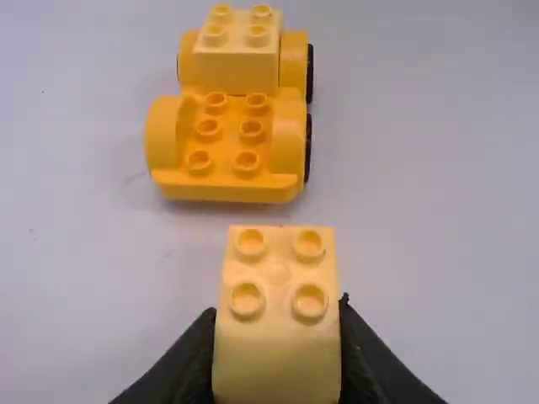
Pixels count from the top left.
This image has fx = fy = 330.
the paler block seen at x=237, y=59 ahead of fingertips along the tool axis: 7 cm
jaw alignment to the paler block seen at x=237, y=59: left by 2 cm, up by 7 cm
